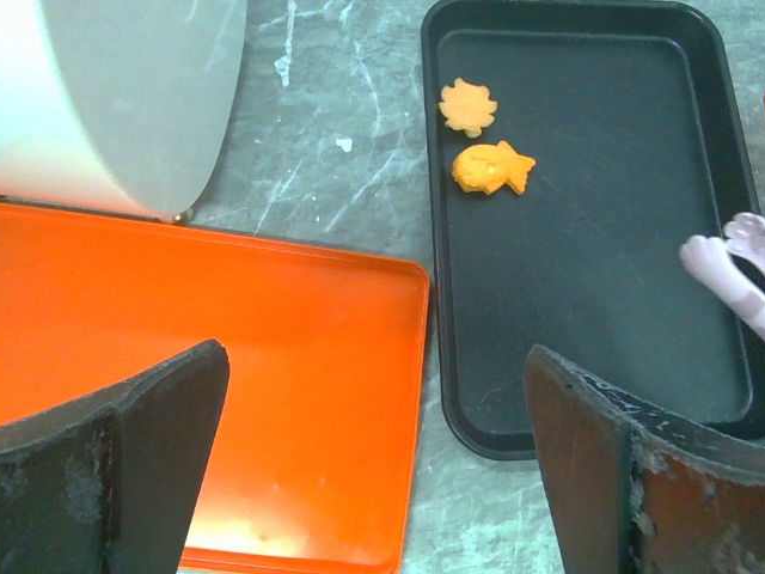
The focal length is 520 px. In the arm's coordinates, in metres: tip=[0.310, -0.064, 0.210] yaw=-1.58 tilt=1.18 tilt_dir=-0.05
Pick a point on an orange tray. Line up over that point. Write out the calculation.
Orange tray: at (55, 289)
Going straight down, the gripper lands at: (352, 402)
Gap right in the picture ~ -0.198 m
Gap up in the picture ~ 0.067 m
Picture right, in the arm's axes = (cos(yaw), sin(yaw)) = (cos(-1.58), sin(-1.58)) = (-0.009, -1.000)
Picture up, in the arm's axes = (-sin(yaw), cos(yaw)) = (1.000, -0.009)
Move = gap right * picture right + gap up * picture up = -0.198 * (-0.009, -1.000) + 0.067 * (1.000, -0.009) = (0.069, 0.197) m
Goal = tip + move = (0.310, -0.064) + (0.069, 0.197) = (0.379, 0.133) m
Length of the move = sqrt(0.069**2 + 0.197**2) = 0.209 m
Already lined up (within 0.02 m)? 0.209 >= 0.02, so no
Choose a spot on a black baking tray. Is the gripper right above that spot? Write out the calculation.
Black baking tray: at (605, 72)
Going straight down, the gripper lands at: (352, 402)
Gap right in the picture ~ 0.196 m
Gap up in the picture ~ 0.266 m
Picture right, in the arm's axes = (cos(yaw), sin(yaw)) = (cos(-1.58), sin(-1.58)) = (-0.009, -1.000)
Picture up, in the arm's axes = (-sin(yaw), cos(yaw)) = (1.000, -0.009)
Move = gap right * picture right + gap up * picture up = 0.196 * (-0.009, -1.000) + 0.266 * (1.000, -0.009) = (0.264, -0.198) m
Goal = tip + move = (0.310, -0.064) + (0.264, -0.198) = (0.574, -0.262) m
Length of the move = sqrt(0.264**2 + (-0.198)**2) = 0.330 m
Lined up (within 0.02 m)? 0.330 >= 0.02, so no
